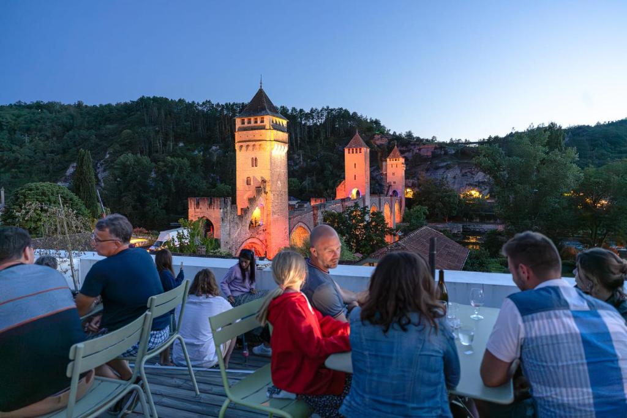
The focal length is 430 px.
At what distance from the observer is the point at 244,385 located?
2199 mm

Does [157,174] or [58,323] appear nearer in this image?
[58,323]

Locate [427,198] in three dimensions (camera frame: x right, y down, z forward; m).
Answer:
(13.03, -1.19, 49.09)

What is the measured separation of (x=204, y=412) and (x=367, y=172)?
39.4 meters

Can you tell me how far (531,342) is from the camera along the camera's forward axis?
5.03 feet

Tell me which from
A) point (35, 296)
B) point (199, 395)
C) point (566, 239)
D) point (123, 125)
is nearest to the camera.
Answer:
point (35, 296)

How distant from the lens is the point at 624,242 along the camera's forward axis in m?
25.7

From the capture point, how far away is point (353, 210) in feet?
79.8

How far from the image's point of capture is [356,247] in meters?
23.2

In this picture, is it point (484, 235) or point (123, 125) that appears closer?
point (484, 235)

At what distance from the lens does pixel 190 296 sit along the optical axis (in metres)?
3.14

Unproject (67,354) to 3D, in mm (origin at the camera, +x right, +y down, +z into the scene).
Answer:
(-1046, 616, 1816)

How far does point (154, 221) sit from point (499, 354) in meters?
43.7

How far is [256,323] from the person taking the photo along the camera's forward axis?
7.47 ft

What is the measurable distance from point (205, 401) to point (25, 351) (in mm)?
1268

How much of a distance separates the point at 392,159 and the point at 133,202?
28872 mm

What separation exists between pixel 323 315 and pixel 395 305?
0.76 m

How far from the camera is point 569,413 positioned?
1497mm

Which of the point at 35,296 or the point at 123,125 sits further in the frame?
the point at 123,125

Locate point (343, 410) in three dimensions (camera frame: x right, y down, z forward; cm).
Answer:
(11, 77, 162)

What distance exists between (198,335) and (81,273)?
7.91 ft

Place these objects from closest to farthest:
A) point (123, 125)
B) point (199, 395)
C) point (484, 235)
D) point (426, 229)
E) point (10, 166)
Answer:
point (199, 395), point (426, 229), point (484, 235), point (10, 166), point (123, 125)

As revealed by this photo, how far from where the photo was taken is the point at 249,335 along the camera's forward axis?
393 cm
